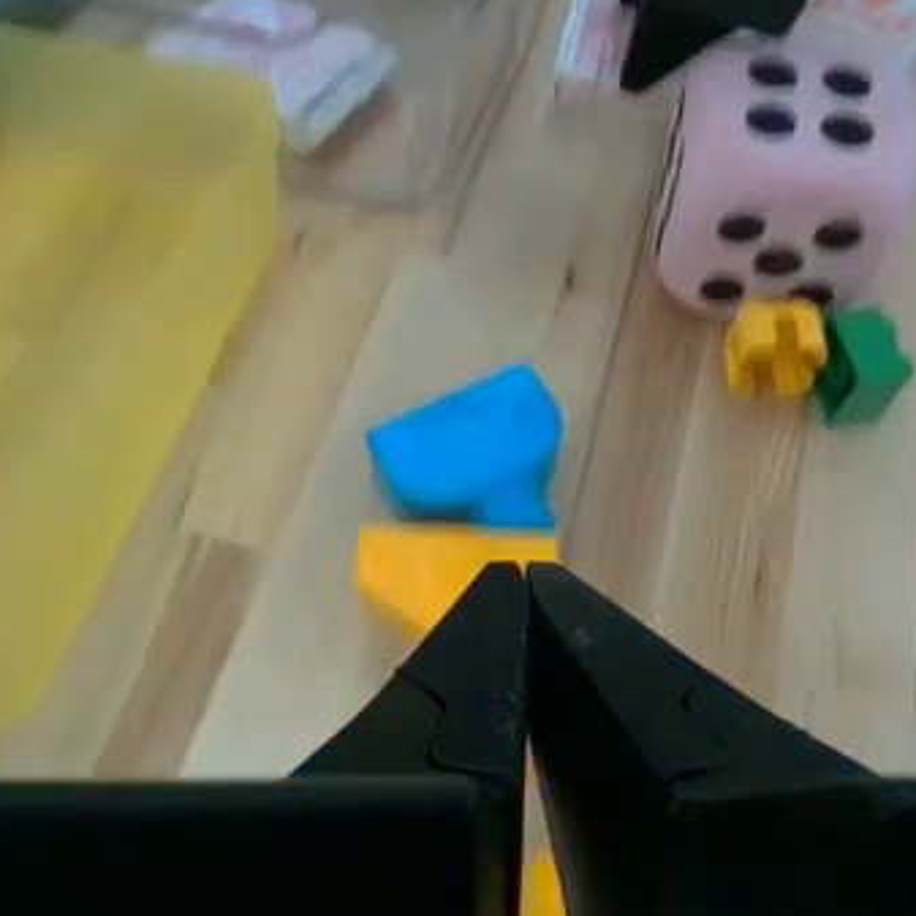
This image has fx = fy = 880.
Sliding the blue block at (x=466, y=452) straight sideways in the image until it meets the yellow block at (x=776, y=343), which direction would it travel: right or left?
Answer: Right
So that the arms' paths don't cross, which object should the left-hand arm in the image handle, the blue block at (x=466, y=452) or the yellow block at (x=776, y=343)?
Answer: The blue block
